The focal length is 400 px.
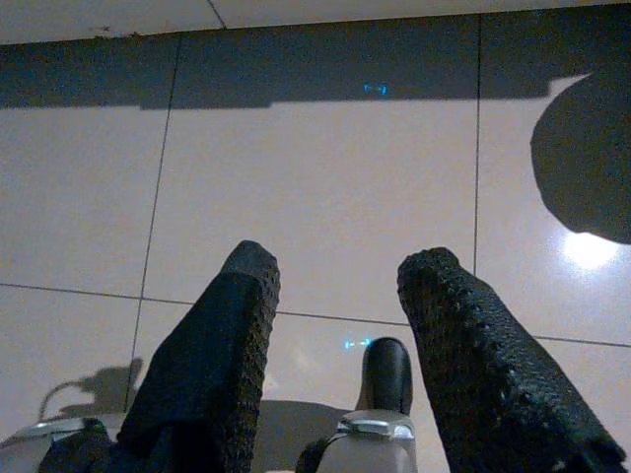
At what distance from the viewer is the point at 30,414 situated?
2.342 ft

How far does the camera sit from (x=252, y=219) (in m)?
0.700

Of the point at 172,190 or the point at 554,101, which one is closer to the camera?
the point at 554,101

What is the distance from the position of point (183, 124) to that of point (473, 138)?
0.530 m

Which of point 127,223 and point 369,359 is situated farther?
point 127,223

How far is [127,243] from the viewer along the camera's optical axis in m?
0.744

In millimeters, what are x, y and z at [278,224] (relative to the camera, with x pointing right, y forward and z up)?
(-65, 688, 15)

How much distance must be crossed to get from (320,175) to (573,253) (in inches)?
16.14

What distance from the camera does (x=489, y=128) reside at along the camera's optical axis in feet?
2.098

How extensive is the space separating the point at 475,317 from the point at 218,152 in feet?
2.365

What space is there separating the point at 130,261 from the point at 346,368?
0.437 meters

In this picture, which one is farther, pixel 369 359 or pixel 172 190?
pixel 172 190

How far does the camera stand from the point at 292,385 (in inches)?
24.94

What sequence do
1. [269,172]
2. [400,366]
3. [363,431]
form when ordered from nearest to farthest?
[363,431]
[400,366]
[269,172]

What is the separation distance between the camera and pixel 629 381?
1.799 feet

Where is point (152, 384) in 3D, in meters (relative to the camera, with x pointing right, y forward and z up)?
(-0.025, 0.061, -0.023)

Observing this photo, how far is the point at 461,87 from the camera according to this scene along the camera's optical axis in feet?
2.167

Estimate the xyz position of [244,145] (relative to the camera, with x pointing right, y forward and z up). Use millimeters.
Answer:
(-132, 729, 162)

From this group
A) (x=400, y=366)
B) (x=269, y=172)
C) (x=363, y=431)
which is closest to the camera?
(x=363, y=431)

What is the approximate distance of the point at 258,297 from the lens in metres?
0.078

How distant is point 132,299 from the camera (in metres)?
0.720

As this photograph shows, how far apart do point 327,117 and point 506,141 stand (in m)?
0.298

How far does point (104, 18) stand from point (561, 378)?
87.1cm
